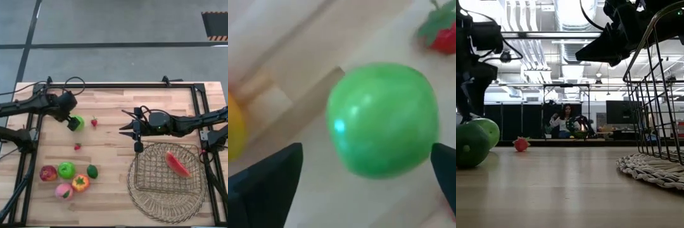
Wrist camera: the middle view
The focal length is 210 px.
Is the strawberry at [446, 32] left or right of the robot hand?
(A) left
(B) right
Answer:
B
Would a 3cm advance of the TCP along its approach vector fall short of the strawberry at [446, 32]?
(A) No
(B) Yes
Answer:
B
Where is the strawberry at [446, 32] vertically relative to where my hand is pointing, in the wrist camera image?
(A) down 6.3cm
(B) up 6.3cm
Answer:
B
